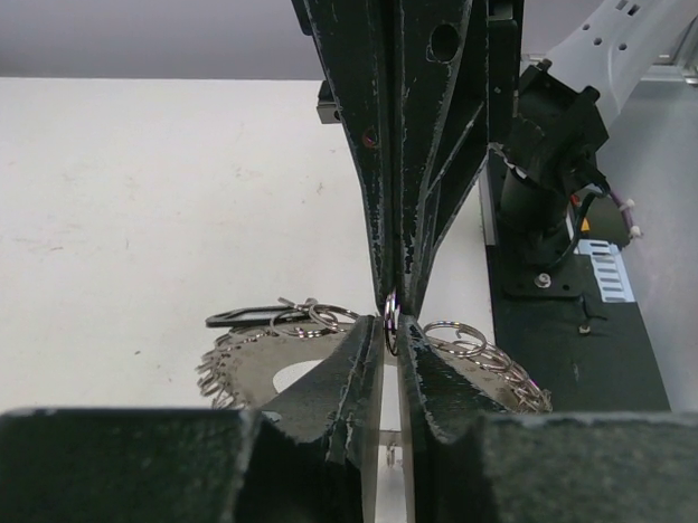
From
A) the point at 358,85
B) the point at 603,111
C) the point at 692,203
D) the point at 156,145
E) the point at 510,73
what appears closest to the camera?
the point at 358,85

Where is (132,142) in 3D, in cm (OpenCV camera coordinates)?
(-24.5, -13.6, 57.7)

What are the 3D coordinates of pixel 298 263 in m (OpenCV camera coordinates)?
(-0.046, 0.002, 0.454)

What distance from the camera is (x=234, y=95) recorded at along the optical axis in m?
0.62

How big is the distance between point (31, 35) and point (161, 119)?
24.3cm

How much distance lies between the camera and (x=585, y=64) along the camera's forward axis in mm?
350

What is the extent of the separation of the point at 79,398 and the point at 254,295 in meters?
0.15

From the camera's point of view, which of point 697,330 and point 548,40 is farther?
point 548,40

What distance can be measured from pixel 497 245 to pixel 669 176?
22.6 cm

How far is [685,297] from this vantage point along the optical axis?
1.323 ft

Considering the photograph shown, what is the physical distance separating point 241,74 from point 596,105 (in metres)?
0.49

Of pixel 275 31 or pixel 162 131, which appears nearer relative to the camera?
pixel 162 131

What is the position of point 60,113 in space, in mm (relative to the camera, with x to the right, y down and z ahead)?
(-348, -180, 620)

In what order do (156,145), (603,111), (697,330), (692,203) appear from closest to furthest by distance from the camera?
1. (603,111)
2. (697,330)
3. (692,203)
4. (156,145)

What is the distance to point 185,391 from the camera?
385 millimetres

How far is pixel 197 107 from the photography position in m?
0.61

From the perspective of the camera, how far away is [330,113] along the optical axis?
0.16 meters

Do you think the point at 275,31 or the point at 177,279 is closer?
the point at 177,279

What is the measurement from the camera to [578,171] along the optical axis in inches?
14.63

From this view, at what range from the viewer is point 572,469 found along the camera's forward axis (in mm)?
30

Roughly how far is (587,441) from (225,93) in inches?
25.94

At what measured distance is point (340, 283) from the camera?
437mm

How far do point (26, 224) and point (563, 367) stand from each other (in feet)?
1.71
